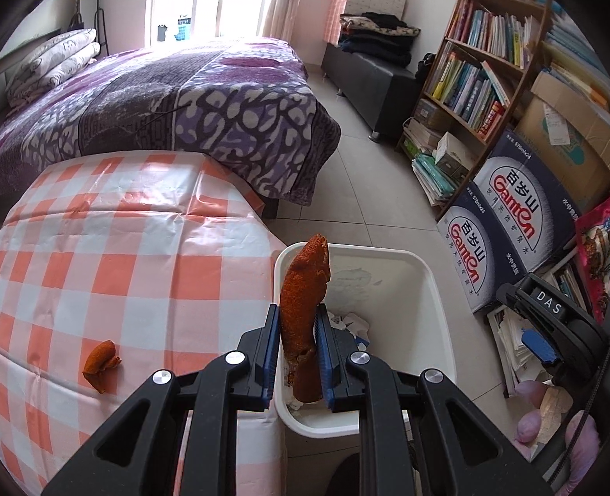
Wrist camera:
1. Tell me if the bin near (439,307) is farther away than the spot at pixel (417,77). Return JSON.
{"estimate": false}
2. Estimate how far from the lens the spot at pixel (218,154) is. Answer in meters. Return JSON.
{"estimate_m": 0.417}
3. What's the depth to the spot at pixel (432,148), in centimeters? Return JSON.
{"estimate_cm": 84.3}
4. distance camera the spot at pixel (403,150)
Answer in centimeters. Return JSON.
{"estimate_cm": 107.9}
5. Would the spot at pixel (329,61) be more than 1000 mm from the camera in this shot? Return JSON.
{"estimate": true}
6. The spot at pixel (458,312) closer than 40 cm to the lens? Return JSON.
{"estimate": false}
